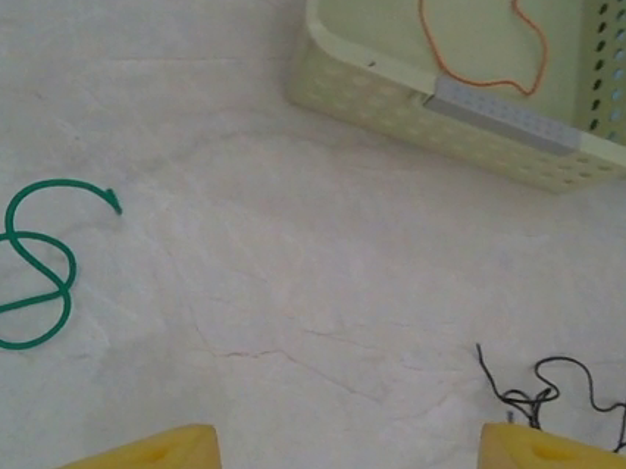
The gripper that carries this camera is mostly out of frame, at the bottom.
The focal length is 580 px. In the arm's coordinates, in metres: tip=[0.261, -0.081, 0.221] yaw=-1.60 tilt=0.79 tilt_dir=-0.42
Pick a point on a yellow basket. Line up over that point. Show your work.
Yellow basket: pixel (603, 119)
Going straight down, the gripper lands at: (197, 412)
Error right in the picture ≈ 0.232 m
Error up in the picture ≈ 0.170 m
Picture right, in the arm's axes = (cos(yaw), sin(yaw)) = (cos(-1.60), sin(-1.60)) = (-0.029, -1.000)
Picture up, in the arm's axes = (-sin(yaw), cos(yaw)) = (1.000, -0.029)
Move = error right · picture right + error up · picture up = 0.232 · (-0.029, -1.000) + 0.170 · (1.000, -0.029) = (0.163, -0.237) m
Target = tip + move = (0.261, -0.081) + (0.163, -0.237) = (0.424, -0.318) m
Distance to move = √(0.163² + (-0.237)²) = 0.288 m
Lined up before moving (within 0.02 m)? 0.288 ≥ 0.02, so no
